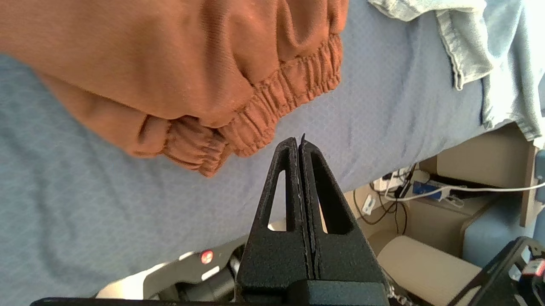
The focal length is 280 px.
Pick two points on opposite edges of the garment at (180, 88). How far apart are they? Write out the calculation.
True size ≈ 17.0 cm
Endpoints: (49, 88), (334, 88)
Size in pixels = 334 − 49 = 285 px
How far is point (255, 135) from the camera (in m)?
0.178
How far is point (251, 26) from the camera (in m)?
0.145
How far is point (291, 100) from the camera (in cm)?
19.2
